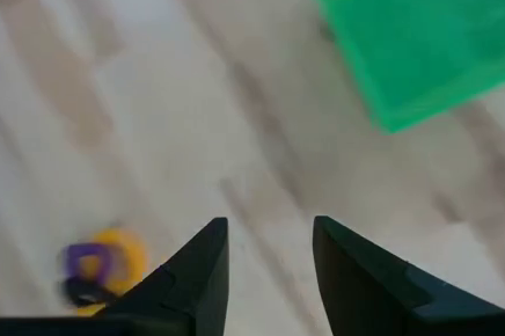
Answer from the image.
> As viewed from the wrist camera, by how much is the green basket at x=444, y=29 above or below the gripper's line?
[A] up 0.058 metres [B] down 0.058 metres
A
> Relative to the TCP, is the green basket off to the right?
[A] Yes [B] No
A
